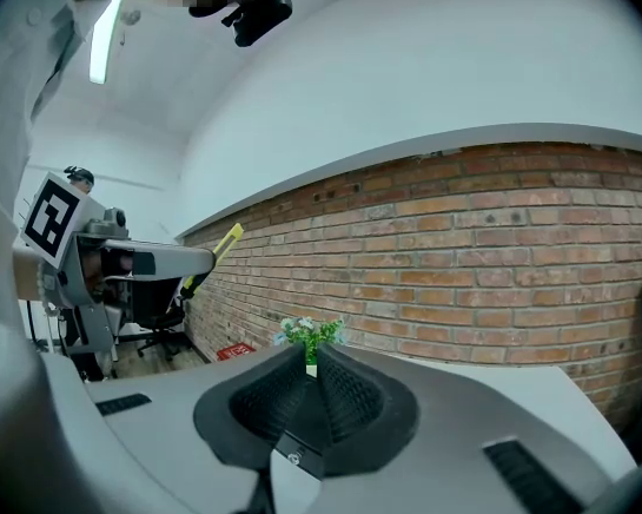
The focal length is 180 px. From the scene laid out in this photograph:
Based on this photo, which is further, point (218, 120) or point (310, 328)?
point (218, 120)

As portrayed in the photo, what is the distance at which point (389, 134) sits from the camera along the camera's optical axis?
19.44 inches

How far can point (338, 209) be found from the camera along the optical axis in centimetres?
76.3

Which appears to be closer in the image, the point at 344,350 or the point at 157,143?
the point at 344,350

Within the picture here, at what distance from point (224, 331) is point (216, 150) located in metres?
1.674

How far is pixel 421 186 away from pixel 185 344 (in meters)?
3.080

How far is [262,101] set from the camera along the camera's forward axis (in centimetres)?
94.1

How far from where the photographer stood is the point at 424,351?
0.525m

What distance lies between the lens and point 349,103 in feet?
1.883

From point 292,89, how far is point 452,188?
0.977 metres

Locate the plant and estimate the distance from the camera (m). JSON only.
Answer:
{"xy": [308, 334], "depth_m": 0.433}

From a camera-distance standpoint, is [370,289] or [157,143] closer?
[370,289]

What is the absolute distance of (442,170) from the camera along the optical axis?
527 mm

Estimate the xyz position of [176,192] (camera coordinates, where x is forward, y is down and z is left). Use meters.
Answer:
(2.503, -1.156, 2.594)

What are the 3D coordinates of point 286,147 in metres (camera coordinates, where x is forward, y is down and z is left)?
(0.759, -0.525, 0.158)

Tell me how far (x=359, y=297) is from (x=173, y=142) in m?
4.221

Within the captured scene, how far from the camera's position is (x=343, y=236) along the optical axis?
742mm

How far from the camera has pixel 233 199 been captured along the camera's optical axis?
1.034 metres
